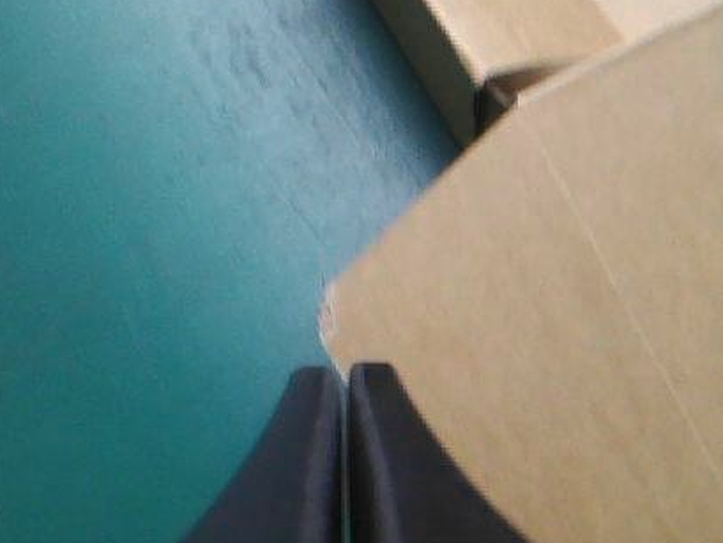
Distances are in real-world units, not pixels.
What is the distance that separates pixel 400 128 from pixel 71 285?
0.532ft

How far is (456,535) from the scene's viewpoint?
0.079 meters

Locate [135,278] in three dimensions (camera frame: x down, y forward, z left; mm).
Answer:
(3, 384, 100)

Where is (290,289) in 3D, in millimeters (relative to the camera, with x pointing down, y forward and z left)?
(8, 378, 31)

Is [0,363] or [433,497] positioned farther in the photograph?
[0,363]

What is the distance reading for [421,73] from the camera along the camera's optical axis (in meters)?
0.381

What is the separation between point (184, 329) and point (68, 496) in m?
0.081

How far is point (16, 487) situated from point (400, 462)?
0.320 m

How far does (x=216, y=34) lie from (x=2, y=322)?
0.164 meters

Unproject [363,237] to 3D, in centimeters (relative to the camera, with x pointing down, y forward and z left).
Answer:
(-1.5, 38.1, -0.1)

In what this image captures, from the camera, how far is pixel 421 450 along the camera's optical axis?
0.308ft

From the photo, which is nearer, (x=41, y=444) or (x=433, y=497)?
(x=433, y=497)

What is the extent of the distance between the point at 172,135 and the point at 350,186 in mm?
88

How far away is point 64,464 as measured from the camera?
1.207 feet

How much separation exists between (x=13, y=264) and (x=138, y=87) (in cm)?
9.9

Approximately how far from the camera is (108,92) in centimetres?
40.7

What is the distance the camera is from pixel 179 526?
1.179 feet

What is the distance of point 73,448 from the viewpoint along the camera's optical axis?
369mm

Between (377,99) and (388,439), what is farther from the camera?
(377,99)

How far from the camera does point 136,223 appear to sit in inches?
15.37

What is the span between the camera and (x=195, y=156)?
396 millimetres
